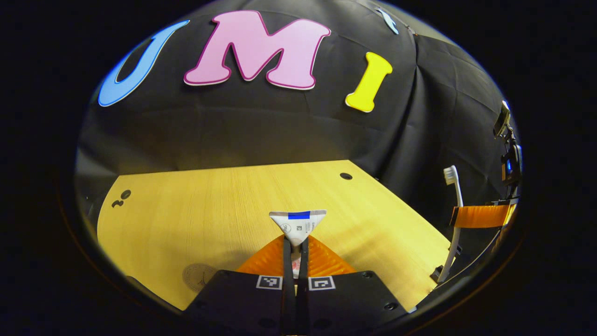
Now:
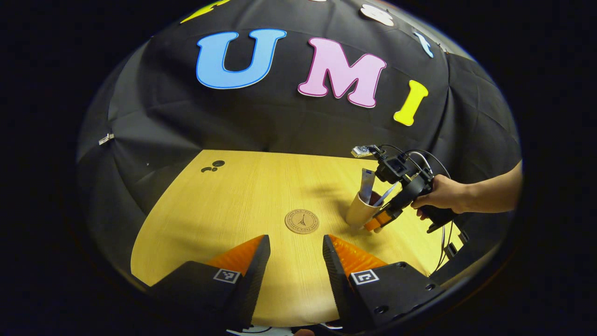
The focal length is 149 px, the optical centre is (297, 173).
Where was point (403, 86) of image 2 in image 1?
[358, 60]
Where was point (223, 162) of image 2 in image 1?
[129, 192]
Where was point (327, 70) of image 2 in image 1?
[230, 44]
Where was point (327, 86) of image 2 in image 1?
[229, 65]
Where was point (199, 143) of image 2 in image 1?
[114, 169]
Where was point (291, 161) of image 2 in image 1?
[201, 181]
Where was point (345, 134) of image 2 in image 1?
[273, 133]
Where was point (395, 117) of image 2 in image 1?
[348, 102]
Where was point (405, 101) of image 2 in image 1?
[361, 79]
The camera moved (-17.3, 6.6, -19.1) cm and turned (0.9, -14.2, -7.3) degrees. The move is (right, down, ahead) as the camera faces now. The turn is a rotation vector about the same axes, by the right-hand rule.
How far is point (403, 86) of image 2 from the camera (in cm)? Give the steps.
Same point in image 1: (358, 60)
Lens distortion: too large to triangulate
Depth by eye: about 47.7 cm
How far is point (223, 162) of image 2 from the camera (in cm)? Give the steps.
Same point in image 1: (129, 192)
Lens distortion: too large to triangulate
Depth by eye: about 56.9 cm
